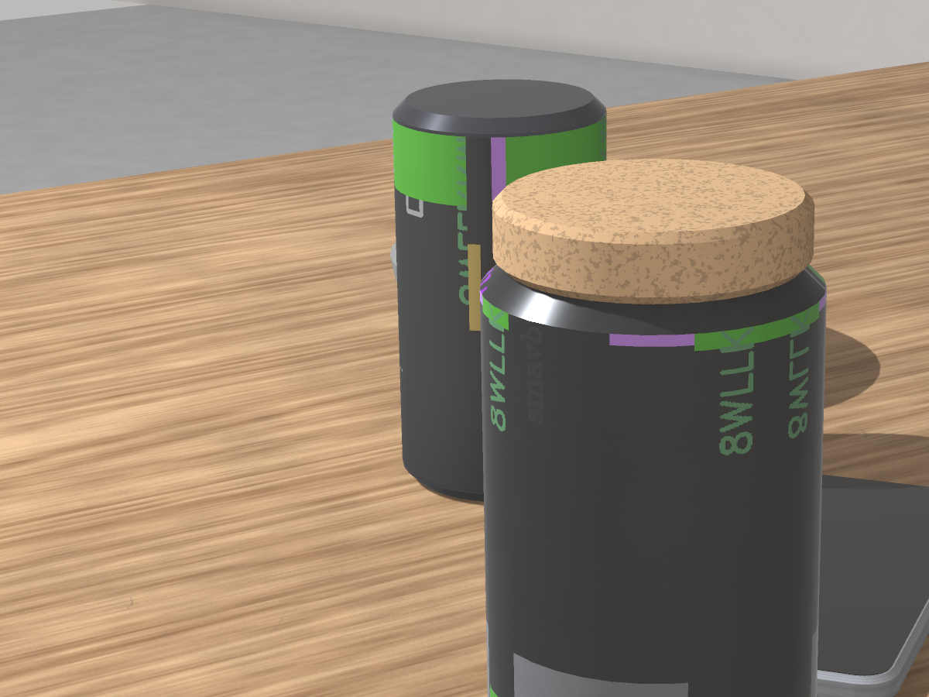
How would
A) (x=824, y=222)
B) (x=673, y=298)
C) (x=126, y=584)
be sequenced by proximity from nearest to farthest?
(x=673, y=298) → (x=126, y=584) → (x=824, y=222)

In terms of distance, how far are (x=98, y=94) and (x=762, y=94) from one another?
3.200m

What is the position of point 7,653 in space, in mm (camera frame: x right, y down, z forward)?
(-124, 83, 668)

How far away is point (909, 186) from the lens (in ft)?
3.757

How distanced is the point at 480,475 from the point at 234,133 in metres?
3.375

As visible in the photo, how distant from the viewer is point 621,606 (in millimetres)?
512

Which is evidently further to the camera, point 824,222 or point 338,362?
point 824,222

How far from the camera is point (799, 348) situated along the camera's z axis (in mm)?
508

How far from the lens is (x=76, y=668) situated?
658 mm

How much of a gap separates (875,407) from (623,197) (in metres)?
0.348

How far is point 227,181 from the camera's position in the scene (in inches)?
46.52

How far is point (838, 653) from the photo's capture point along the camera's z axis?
25.10 inches

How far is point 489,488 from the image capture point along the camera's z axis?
0.533m

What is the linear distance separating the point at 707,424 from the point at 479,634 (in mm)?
190

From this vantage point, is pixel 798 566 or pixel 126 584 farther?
pixel 126 584

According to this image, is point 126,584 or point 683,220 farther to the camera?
point 126,584

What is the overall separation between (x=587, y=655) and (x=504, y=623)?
2.4 centimetres

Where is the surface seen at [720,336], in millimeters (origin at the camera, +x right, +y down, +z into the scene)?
(51, -2, 495)

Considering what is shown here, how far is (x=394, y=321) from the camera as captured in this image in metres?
0.955

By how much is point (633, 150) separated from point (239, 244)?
0.245 m

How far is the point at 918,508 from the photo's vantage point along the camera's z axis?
0.734 meters

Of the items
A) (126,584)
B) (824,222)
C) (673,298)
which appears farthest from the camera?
(824,222)

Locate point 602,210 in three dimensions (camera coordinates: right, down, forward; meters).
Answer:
(0.029, -0.029, 0.510)
